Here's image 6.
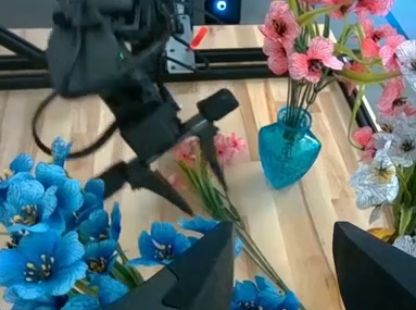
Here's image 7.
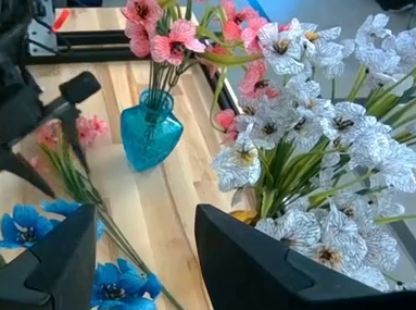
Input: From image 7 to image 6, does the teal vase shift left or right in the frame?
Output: Right.
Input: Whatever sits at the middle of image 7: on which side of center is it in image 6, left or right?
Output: Right.
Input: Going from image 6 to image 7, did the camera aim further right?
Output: Yes.
